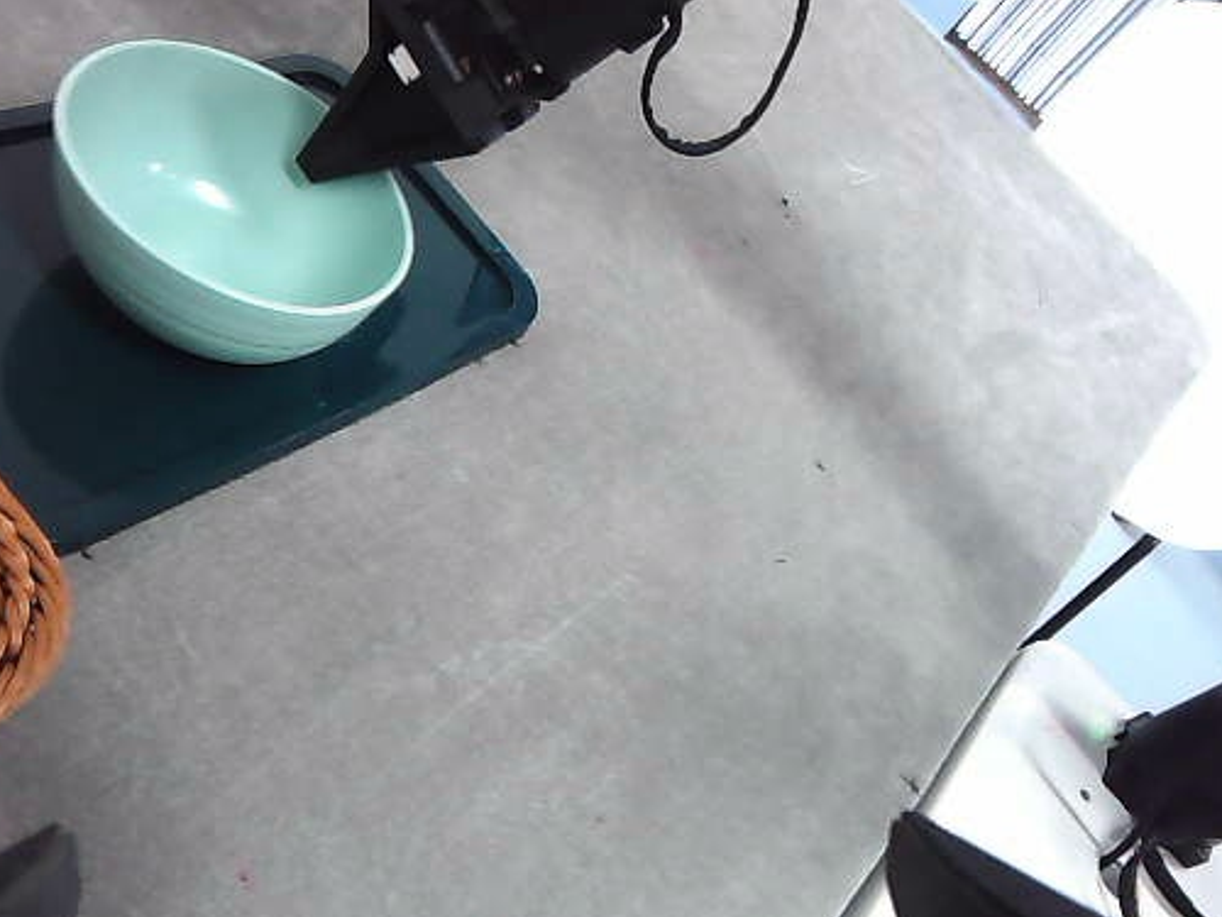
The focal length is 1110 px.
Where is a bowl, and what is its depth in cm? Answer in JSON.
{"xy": [238, 257], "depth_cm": 42.3}
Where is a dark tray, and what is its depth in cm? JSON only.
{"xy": [103, 424], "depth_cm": 36.4}
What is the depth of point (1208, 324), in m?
0.853
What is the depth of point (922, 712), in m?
0.480
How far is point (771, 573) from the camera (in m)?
0.481
